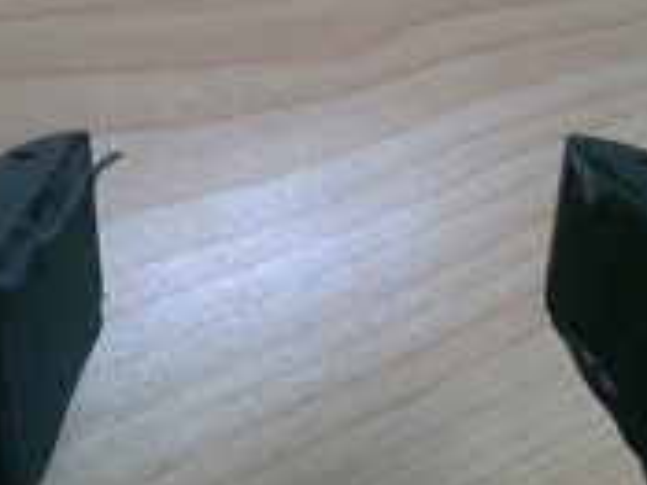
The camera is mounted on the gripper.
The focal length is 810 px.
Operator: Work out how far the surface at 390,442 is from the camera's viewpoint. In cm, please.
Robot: approximately 13.0cm
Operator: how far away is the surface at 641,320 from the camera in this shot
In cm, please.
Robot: approximately 8.7cm
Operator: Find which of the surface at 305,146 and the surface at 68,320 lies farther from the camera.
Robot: the surface at 305,146
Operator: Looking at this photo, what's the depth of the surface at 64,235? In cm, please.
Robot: approximately 8.5cm
